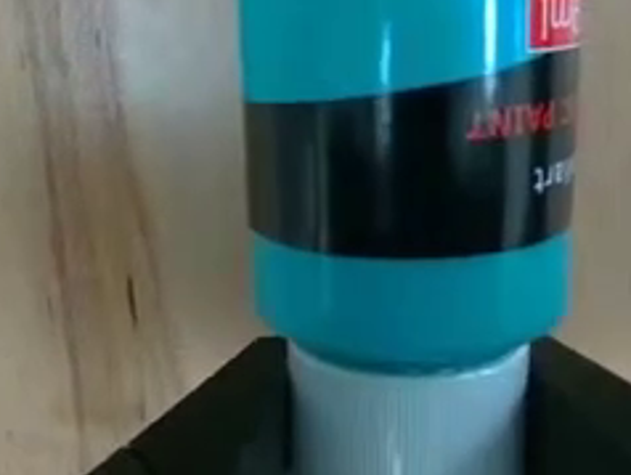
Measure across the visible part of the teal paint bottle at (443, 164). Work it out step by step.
True size ≈ 3.2 cm
Edges: (250, 164), (573, 164)
Apparent size = 573 - 250 = 323 px
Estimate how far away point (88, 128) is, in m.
0.107
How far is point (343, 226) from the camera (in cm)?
8.3
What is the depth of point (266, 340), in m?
0.100
